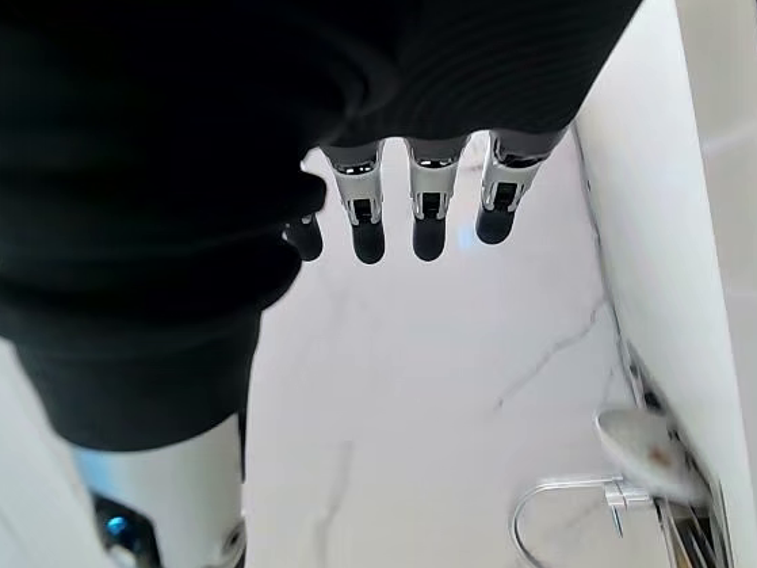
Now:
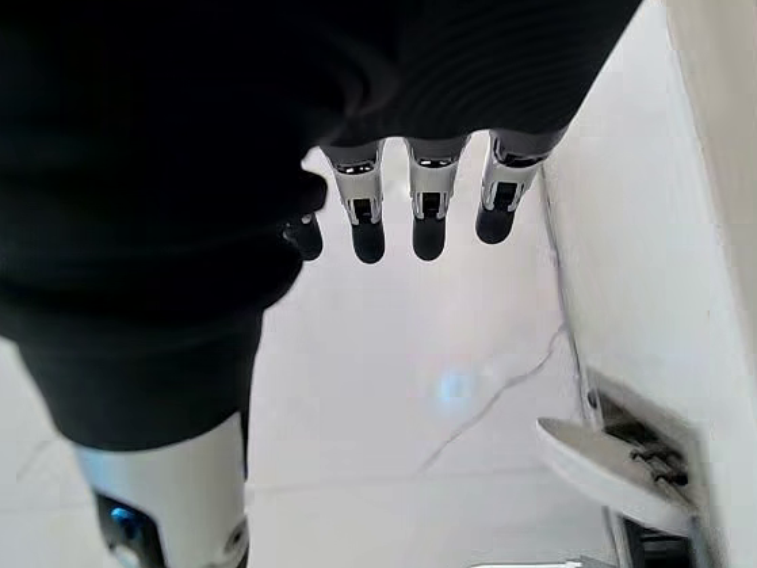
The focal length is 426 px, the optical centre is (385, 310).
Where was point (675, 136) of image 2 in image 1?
[709, 308]
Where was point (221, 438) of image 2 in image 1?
on the gripper
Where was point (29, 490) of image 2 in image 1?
hidden
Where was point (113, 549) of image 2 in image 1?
on the gripper
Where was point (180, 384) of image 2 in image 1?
on the gripper
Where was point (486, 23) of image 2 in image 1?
on the gripper
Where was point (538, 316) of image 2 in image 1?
[581, 290]
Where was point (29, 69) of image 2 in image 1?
on the gripper
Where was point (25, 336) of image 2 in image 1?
on the gripper
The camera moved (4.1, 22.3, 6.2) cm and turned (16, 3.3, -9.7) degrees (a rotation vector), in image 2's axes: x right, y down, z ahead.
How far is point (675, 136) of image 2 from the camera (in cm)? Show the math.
In image 1: (709, 308)
Lens distortion: small
With the camera's turn undone = (709, 308) rotated by (-16, -3.3, 9.7) degrees = (674, 482)
Disparity in y = 482 - 136 = 346 px
Pixels from centre = 482 - 310 = 172 px
Depth = (focal length * move down - pixels from centre * move ahead) / disparity = (426 * 22.3 - 172 * 6.2) / 346 = (9499.8 - 1066.4) / 346 = 8433.4 / 346 = 24.4 cm
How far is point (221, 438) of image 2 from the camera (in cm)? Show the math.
In image 1: it moves with the camera, so can't triangulate
Depth: about 6.7 cm
